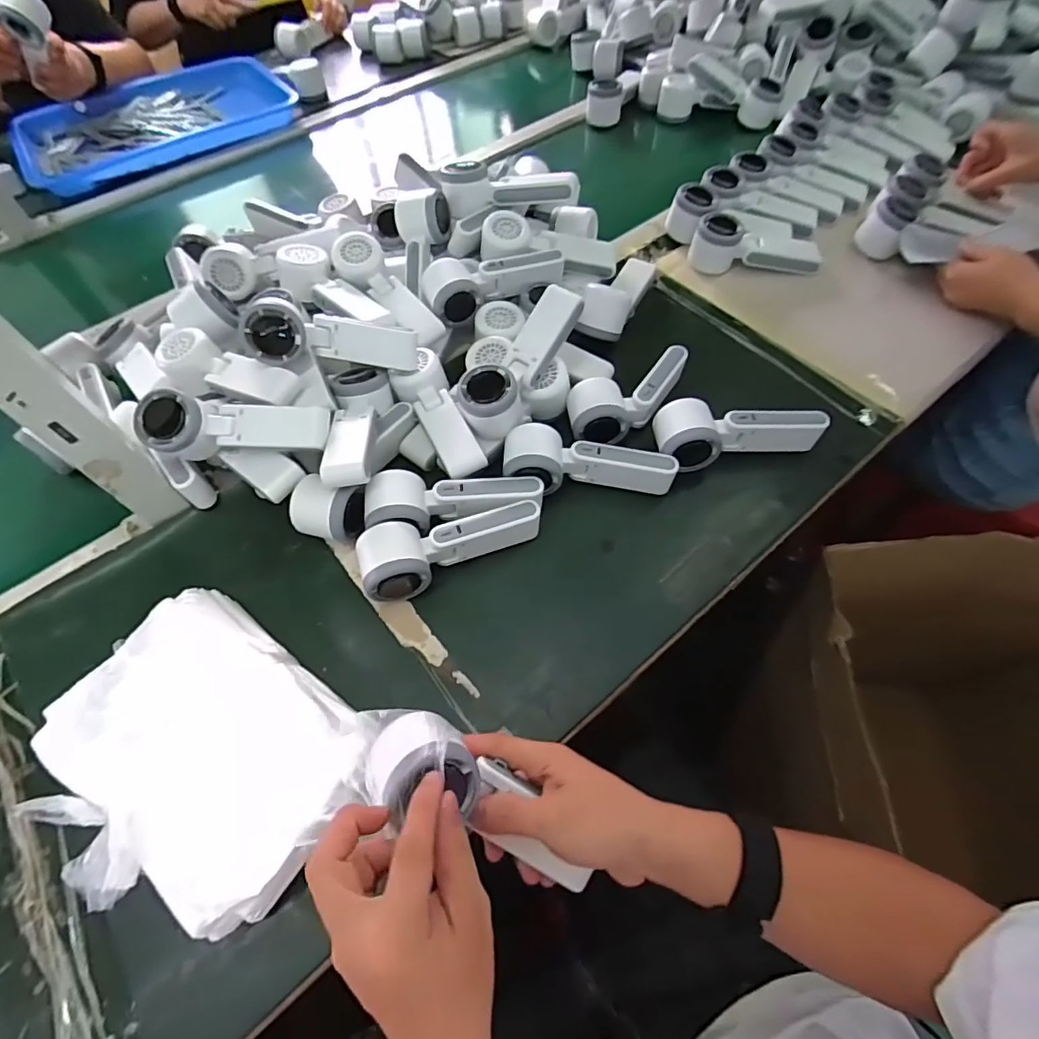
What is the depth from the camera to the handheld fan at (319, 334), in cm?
51.9
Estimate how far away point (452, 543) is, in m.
0.453
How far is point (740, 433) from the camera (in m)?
0.519
